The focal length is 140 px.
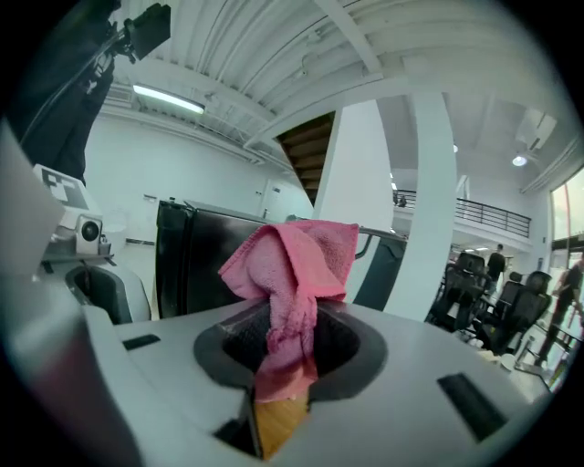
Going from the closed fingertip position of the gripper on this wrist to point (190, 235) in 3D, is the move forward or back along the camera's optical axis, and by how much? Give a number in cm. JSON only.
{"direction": "forward", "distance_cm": 3.9}

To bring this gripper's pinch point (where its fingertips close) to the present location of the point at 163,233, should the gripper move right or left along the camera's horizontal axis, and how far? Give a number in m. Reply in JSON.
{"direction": "left", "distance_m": 0.136}

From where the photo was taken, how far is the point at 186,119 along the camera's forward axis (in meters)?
2.114

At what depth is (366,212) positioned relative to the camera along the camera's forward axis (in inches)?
84.29

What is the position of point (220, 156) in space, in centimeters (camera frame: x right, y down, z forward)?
(-169.5, -184.3, 296.1)

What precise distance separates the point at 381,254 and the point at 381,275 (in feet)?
0.615

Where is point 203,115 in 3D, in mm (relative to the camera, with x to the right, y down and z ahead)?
(-1756, -2363, 2041)

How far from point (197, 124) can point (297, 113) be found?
2.471 metres

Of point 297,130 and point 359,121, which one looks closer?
point 359,121

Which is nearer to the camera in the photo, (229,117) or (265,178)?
(229,117)

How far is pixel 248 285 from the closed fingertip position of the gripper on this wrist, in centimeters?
2.8

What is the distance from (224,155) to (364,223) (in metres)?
3.495

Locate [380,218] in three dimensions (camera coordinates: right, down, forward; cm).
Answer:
(209.1, -28.8, 283.4)

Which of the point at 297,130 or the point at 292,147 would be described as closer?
the point at 297,130

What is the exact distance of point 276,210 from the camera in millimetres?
4457

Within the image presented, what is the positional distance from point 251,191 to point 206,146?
5.435 feet

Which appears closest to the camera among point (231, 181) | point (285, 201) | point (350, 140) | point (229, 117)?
point (350, 140)

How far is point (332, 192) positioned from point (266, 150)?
2.391 metres

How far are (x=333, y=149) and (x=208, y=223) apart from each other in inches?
60.13

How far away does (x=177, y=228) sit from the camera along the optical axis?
13.5cm

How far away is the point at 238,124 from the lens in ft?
7.495

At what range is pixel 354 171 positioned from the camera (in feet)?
5.299

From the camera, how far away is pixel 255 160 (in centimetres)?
332.6

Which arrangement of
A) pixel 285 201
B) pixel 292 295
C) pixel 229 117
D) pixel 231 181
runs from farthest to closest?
pixel 285 201 > pixel 231 181 > pixel 229 117 > pixel 292 295

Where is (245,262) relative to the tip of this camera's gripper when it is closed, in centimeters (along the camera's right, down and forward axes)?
(-2.9, -2.7, 0.3)

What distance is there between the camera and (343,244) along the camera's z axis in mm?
108

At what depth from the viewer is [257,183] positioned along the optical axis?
3.821m
